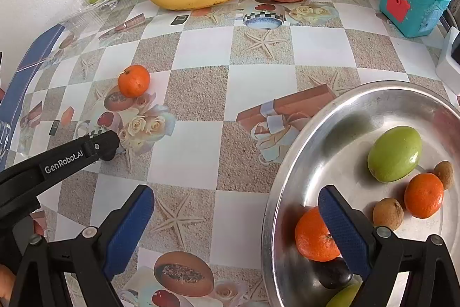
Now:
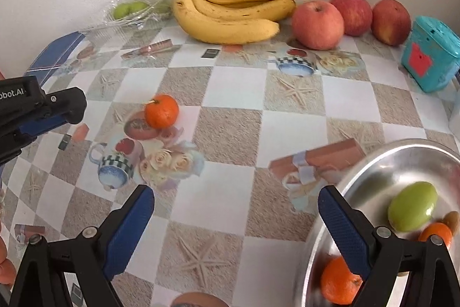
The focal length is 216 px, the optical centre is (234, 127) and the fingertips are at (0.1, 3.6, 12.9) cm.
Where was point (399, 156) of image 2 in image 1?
[375, 100]
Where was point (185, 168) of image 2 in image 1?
[159, 130]
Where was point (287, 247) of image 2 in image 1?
[260, 200]
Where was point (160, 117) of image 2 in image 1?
[131, 86]
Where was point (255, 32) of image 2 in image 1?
out of view
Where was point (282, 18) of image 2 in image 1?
out of view
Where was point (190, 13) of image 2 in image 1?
out of view
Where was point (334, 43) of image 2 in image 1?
out of view
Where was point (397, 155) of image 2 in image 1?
[373, 98]
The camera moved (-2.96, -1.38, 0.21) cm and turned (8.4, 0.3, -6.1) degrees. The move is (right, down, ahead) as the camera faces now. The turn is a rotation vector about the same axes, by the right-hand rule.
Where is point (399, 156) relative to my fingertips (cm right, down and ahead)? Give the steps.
In image 1: (375, 100)
Lens distortion: too large to triangulate
Depth by eye ≈ 14.5 cm
Right of the camera ≈ 14.2 cm
Down from the camera ≈ 2.5 cm
Offset = (right, down, depth) − fingertips = (14.2, 2.5, 14.5) − (0.1, 3.6, 12.9) = (14.1, -1.1, 1.6) cm
Would the fingertips close on that exact spot? no
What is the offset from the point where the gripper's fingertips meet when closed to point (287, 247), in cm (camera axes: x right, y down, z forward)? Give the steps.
In image 1: (260, 200)
Lens distortion: too large to triangulate
Depth by eye ≈ 14.5 cm
Right of the camera ≈ 4.1 cm
Down from the camera ≈ 9.2 cm
Offset = (right, down, depth) − fingertips = (4.1, 9.2, 14.5) − (0.1, 3.6, 12.9) = (4.0, 5.6, 1.6) cm
Would the fingertips close on that exact spot? no
